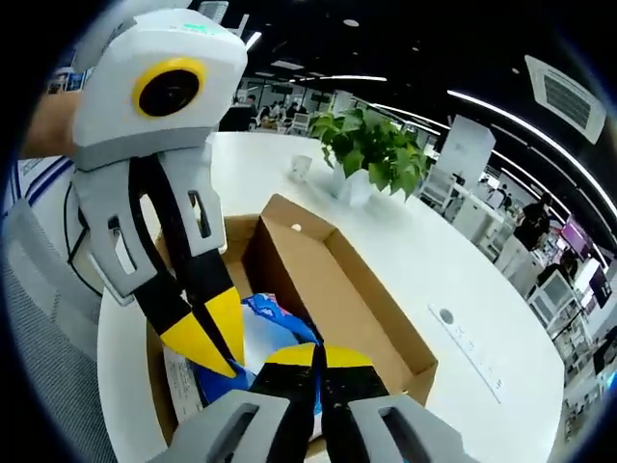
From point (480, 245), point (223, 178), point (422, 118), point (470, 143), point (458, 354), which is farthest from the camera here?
point (422, 118)

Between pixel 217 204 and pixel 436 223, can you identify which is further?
pixel 436 223

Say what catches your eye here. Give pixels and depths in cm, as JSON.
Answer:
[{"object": "white cup", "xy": [301, 166], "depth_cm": 65.7}, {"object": "potted green plant", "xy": [371, 145], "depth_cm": 47.6}]

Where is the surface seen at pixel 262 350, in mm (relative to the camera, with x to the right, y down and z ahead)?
(-36, 68, 119)

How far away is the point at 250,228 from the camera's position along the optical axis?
29.3 cm

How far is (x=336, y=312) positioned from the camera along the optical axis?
0.736ft

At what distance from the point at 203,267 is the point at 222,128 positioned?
104.91 inches

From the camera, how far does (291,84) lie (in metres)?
4.75

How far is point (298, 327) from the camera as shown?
0.14 meters

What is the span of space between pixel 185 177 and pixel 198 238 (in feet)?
0.10

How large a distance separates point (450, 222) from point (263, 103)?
5.67 meters

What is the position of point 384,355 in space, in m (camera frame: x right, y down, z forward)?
(0.083, 0.135, 0.222)

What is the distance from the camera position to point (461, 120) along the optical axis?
349.9 centimetres

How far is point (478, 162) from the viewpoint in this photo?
360.1 cm

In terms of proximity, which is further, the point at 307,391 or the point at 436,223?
the point at 436,223

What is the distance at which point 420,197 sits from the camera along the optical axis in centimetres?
293.6

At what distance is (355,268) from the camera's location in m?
0.34

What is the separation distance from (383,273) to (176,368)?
0.39m
